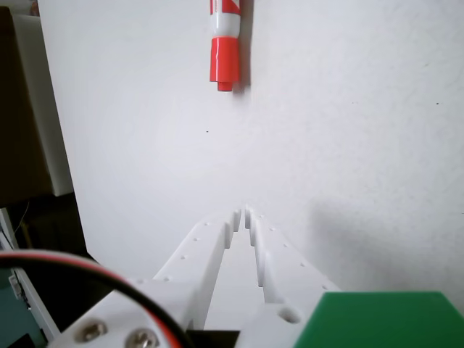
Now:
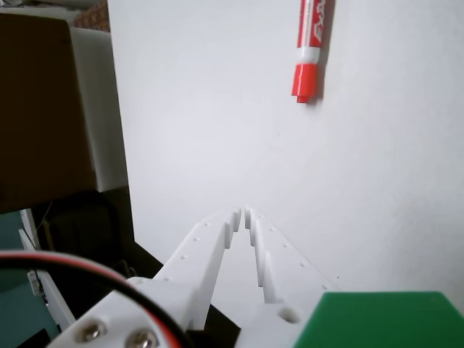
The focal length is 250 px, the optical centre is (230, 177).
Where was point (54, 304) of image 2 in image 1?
[35, 309]
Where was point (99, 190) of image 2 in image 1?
[56, 194]
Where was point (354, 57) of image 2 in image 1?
[282, 26]
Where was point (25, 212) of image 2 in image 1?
[1, 213]
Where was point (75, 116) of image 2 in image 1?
[23, 113]
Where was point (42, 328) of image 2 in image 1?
[25, 333]
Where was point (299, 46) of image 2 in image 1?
[211, 13]
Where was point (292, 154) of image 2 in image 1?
[224, 158]
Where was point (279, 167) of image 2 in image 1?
[212, 173]
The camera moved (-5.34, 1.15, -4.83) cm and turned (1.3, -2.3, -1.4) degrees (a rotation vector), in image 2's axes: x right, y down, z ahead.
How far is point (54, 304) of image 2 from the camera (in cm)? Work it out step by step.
Same point in image 1: (35, 309)
Lens distortion: small
Corrected for the turn = (35, 309) rotated by (-1.3, 2.3, 1.4) degrees = (45, 308)
Parallax in x = 45 - 54 = -9 px, too small to triangulate
Depth by eye ≈ 220.0 cm
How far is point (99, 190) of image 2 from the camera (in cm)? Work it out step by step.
Same point in image 1: (56, 194)
Lens distortion: small
Corrected for the turn = (56, 194) rotated by (-1.3, 2.3, 1.4) degrees = (70, 195)
Parallax in x = 70 - 99 = -29 px
Pixels from centre = 70 - 230 = -160 px
Depth = (focal length * move right - pixels from centre * move ahead) / parallax = (250 * (-5.34) - (-160) * (-4.83)) / (-29) = (-1335 - 772.8) / (-29) = -2107.8 / (-29) = 72.7 cm
